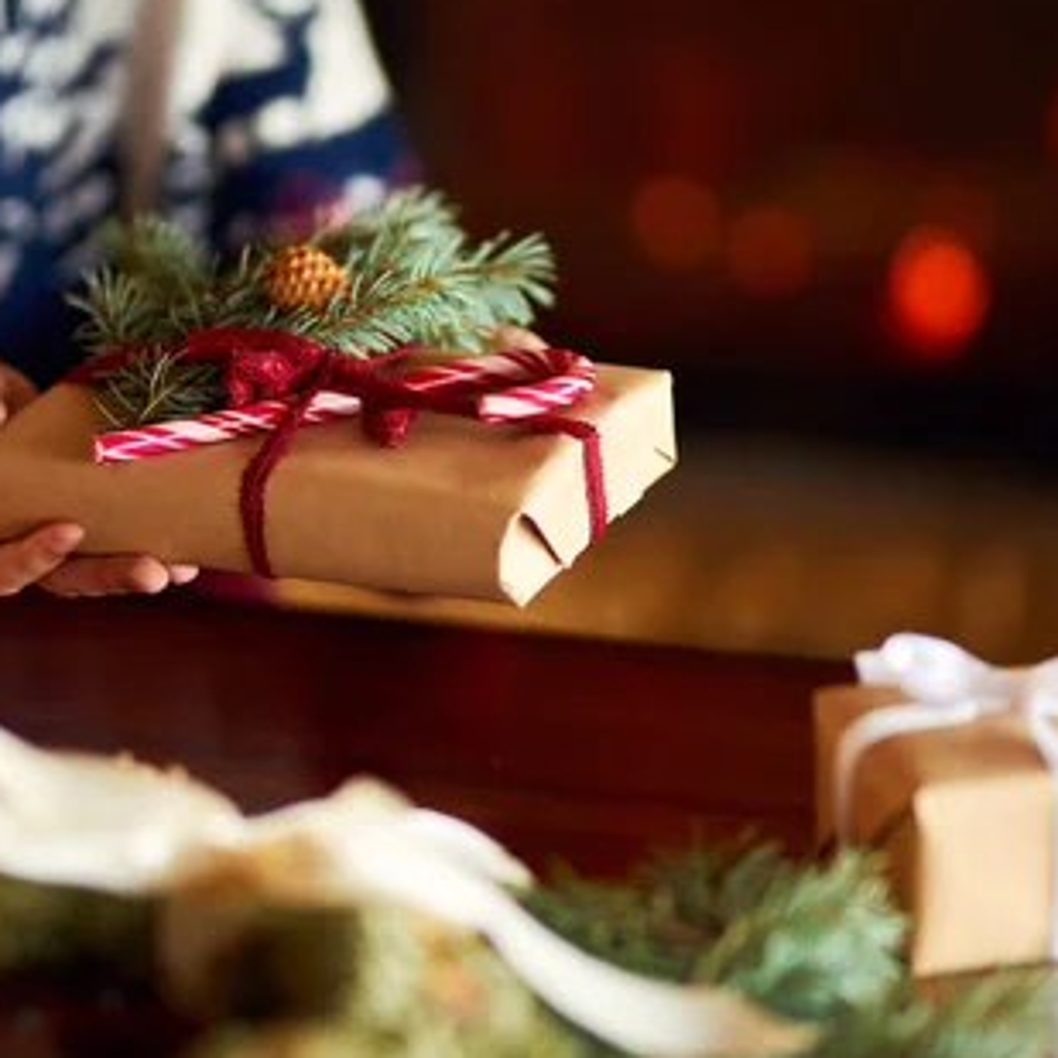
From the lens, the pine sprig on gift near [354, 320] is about 1.187 m away.
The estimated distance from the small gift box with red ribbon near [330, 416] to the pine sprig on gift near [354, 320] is 0.033 m.
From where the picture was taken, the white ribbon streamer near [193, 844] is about 0.981 m away.
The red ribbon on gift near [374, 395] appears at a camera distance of 1.165 m.
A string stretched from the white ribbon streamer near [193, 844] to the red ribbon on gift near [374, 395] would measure 0.224 m.
